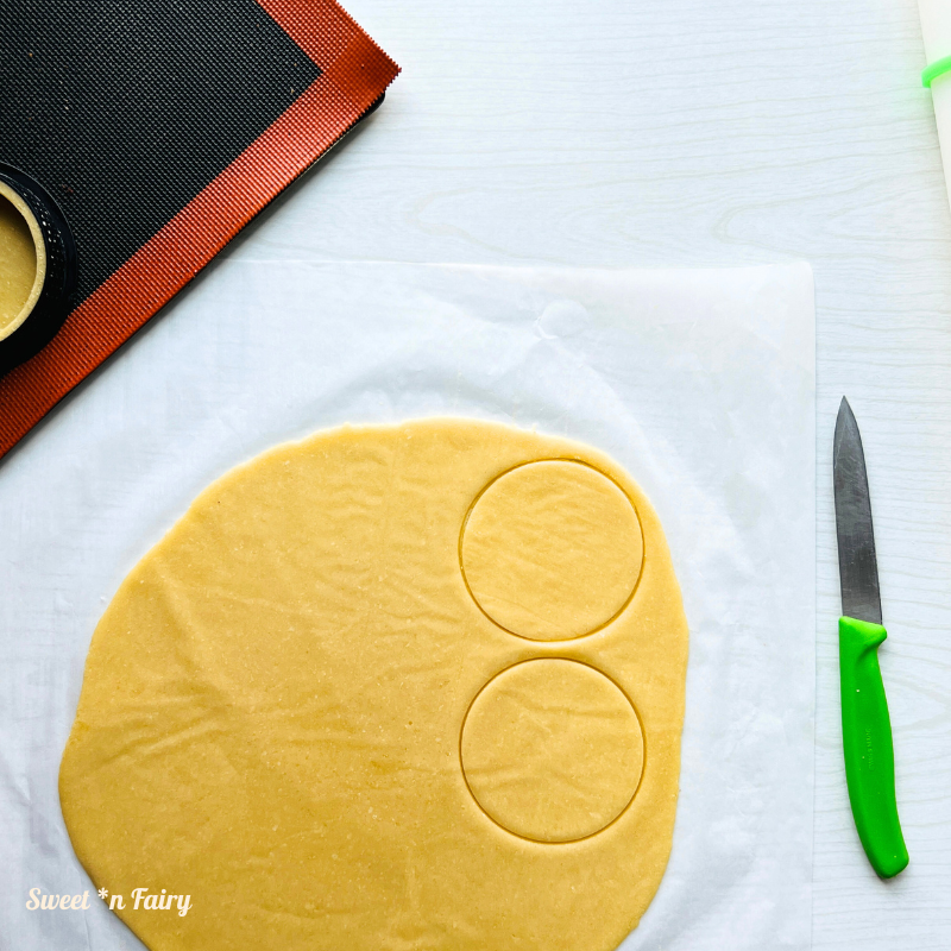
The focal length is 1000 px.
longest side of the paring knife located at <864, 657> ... 20.6 centimeters
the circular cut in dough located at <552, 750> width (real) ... 7.7 centimeters
